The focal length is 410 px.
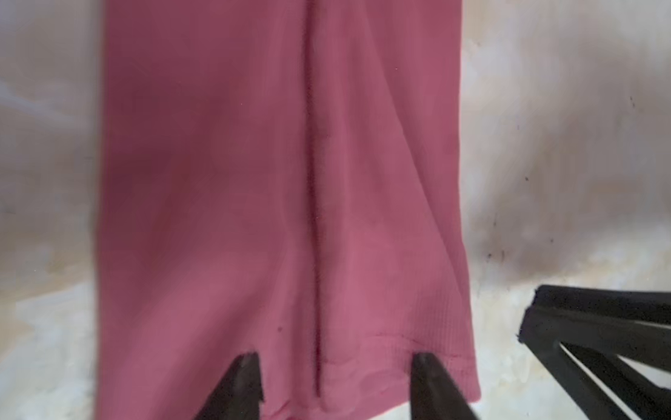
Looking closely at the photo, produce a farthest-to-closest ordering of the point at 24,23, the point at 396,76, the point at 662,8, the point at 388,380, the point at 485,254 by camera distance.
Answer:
the point at 662,8 → the point at 485,254 → the point at 388,380 → the point at 396,76 → the point at 24,23

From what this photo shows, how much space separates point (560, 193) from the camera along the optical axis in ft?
0.862

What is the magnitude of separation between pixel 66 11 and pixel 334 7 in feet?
0.325

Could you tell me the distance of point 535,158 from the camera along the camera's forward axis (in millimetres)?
249

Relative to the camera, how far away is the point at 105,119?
0.142 m

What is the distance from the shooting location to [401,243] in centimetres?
19.9

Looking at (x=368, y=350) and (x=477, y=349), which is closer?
(x=368, y=350)

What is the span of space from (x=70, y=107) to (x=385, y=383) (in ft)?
0.577

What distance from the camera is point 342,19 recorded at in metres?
0.164

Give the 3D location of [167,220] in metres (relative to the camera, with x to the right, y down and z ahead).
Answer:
(-0.064, 0.003, 0.156)

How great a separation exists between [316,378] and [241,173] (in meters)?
0.091

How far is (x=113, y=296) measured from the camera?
0.153 m

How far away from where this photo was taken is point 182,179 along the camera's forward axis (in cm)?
15.6

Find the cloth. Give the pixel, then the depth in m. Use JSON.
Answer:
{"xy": [248, 68], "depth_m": 0.158}

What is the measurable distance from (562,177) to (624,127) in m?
0.076

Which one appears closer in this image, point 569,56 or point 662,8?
point 569,56

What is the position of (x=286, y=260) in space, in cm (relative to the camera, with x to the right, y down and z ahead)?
(-2.1, 1.8, 17.4)

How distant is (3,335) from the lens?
140mm
